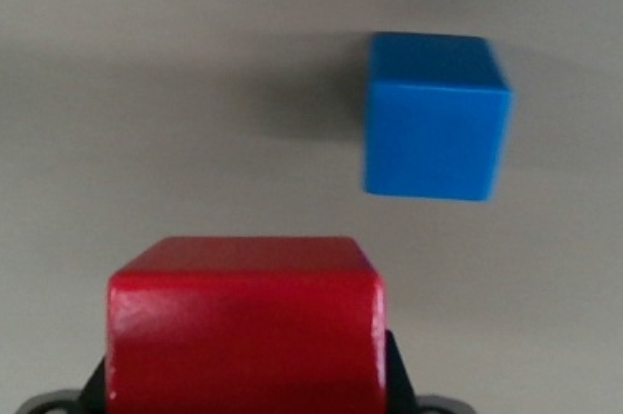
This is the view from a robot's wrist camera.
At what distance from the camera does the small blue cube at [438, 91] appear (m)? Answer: The small blue cube at [438, 91] sits about 0.227m away.
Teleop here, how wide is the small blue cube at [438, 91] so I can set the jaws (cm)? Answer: It's about 5.0cm across.
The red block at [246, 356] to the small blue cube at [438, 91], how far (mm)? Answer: It comes to 135mm.
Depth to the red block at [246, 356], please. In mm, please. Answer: It's 120mm away.
